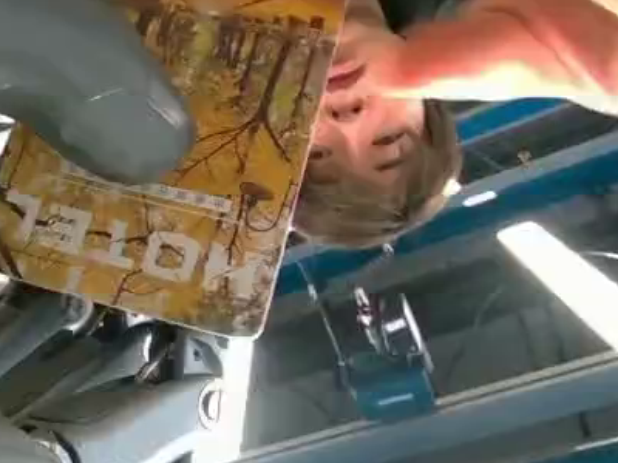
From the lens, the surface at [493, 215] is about 15 feet away.
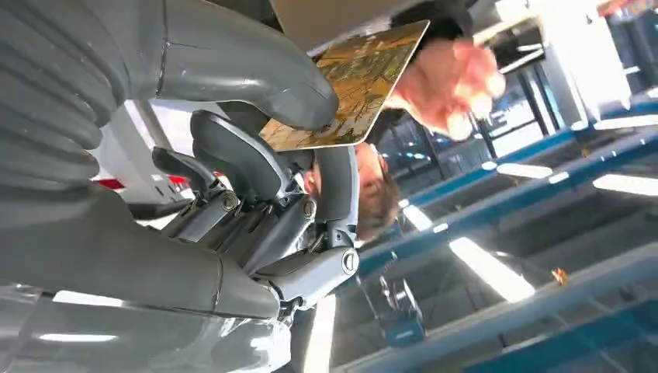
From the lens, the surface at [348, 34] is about 1 foot away.
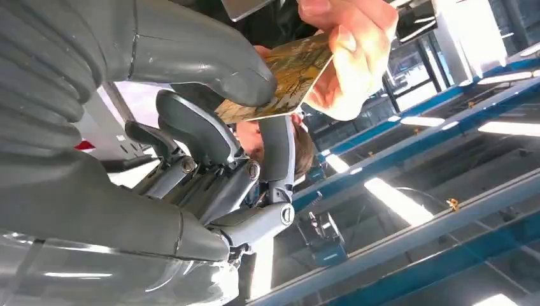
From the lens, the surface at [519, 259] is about 7 feet away.
